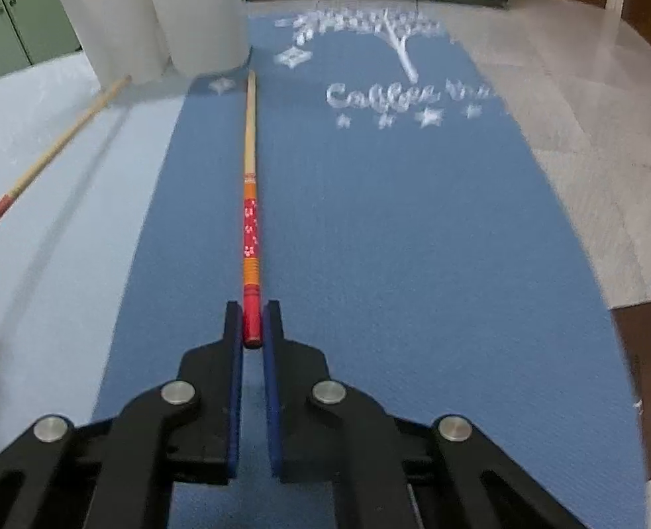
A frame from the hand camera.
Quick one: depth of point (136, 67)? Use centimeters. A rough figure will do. Somewhere near 28 cm.
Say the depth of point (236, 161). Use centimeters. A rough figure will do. Estimated at 22 cm.
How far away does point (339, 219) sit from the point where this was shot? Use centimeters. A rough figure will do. I'd say 19 cm.
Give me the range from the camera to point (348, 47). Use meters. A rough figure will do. The depth is 0.30 m.
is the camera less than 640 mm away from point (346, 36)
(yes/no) yes
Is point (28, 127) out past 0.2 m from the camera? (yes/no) yes
